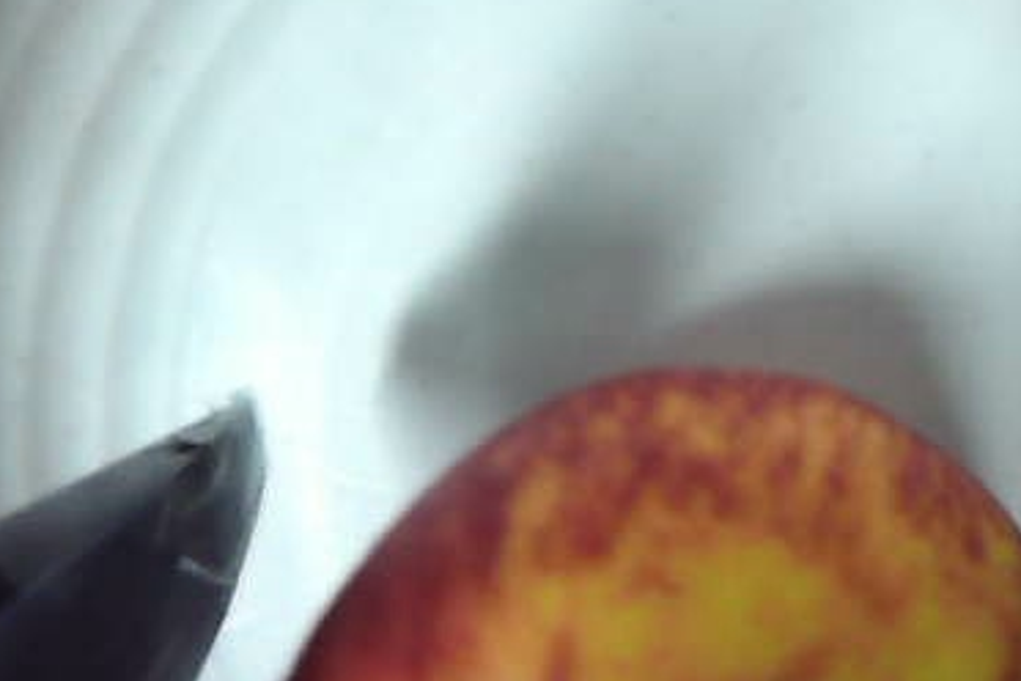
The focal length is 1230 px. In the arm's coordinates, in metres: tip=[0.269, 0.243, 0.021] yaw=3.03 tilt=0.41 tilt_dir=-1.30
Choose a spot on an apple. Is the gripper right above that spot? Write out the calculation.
Apple: at (709, 613)
Spot straight below the gripper: (695, 439)
Error right in the image ≈ 0.009 m
Error up in the image ≈ -0.001 m
Image right, in the arm's axes = (cos(yaw), sin(yaw)) = (cos(3.03), sin(3.03)) = (-0.994, 0.111)
Image up, in the arm's axes = (-sin(yaw), cos(yaw)) = (-0.111, -0.994)
Move = error right · image right + error up · image up = 0.009 · (-0.994, 0.111) + (-0.001) · (-0.111, -0.994) = (-0.009, 0.002) m
Target = tip + move = (0.269, 0.243) + (-0.009, 0.002) = (0.260, 0.245) m
Distance to move = √((-0.009)² + 0.002²) = 0.009 m
Lined up (within 0.02 m)? 0.009 < 0.02, so yes
